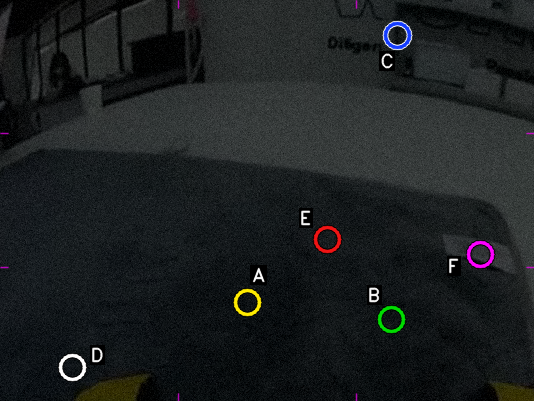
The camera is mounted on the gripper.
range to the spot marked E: 20 cm
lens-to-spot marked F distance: 17 cm
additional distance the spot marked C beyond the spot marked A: 198 cm
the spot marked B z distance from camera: 13 cm
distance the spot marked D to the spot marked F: 24 cm
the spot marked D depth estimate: 12 cm
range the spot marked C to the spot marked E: 254 cm
